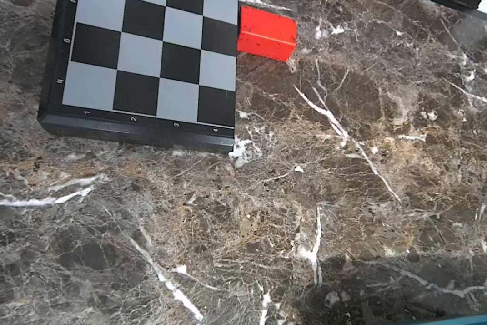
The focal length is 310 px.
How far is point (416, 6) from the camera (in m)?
0.43
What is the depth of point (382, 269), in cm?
32.0
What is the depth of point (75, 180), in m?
0.24
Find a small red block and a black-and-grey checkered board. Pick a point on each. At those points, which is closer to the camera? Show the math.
Small red block: pixel (269, 33), depth: about 29.7 cm
Black-and-grey checkered board: pixel (151, 63), depth: about 25.0 cm
Compare the depths: 25.0 < 29.7
Closer: black-and-grey checkered board
